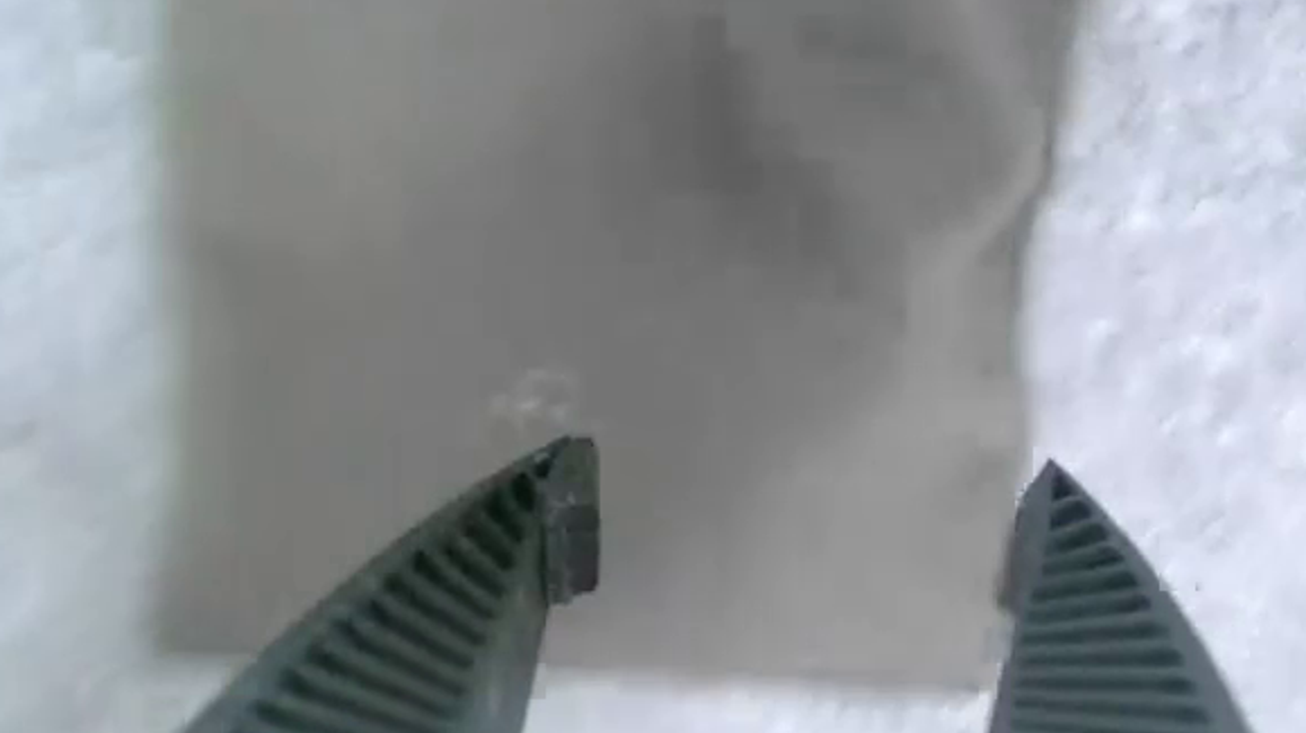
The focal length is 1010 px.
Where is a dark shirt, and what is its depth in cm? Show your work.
Pixel: (612, 168)
Endpoints: (164, 223), (1033, 225)
Apparent span = √((1033 − 164)² + (225 − 223)²) = 869 px
Real span ≈ 16.3 cm
Depth = focal length × real span ÷ apparent span = 1010 × 16.3 ÷ 869 = 18.9 cm
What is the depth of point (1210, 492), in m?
0.225
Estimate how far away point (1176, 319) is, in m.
0.216
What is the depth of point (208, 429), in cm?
18.1
